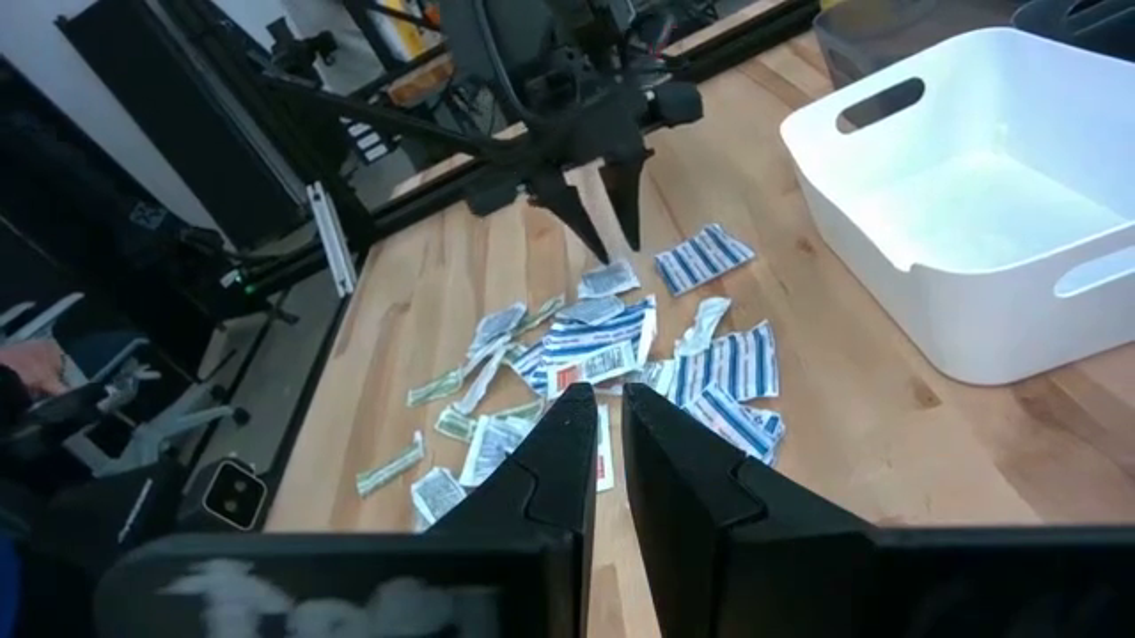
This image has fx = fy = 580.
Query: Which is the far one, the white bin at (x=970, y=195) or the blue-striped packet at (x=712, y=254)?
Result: The blue-striped packet
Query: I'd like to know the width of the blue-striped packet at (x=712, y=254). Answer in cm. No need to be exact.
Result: 6 cm
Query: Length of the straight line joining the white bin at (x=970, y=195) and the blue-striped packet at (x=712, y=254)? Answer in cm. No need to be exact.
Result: 16 cm
